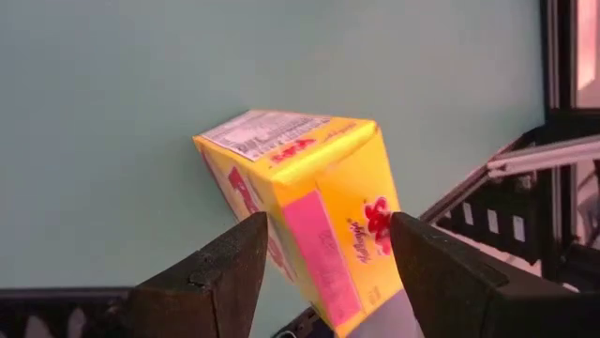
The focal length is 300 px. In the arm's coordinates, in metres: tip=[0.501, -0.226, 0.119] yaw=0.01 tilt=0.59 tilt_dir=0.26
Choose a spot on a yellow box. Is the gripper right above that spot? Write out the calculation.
Yellow box: pixel (298, 164)
Going straight down, the gripper lands at: (330, 225)
Offset right in the image ≈ -0.016 m
Offset up in the image ≈ 0.024 m
Image right, in the arm's axes = (cos(yaw), sin(yaw)) = (cos(0.01), sin(0.01)) = (1.000, 0.010)
Image up, in the arm's axes = (-sin(yaw), cos(yaw)) = (-0.010, 1.000)
Move = offset right × image right + offset up × image up = -0.016 × (1.000, 0.010) + 0.024 × (-0.010, 1.000) = (-0.016, 0.024) m
New position = tip + move = (0.501, -0.226) + (-0.016, 0.024) = (0.485, -0.202) m
Distance to move = √((-0.016)² + 0.024²) = 0.029 m
Lined up (within 0.02 m)? 0.029 ≥ 0.02, so no
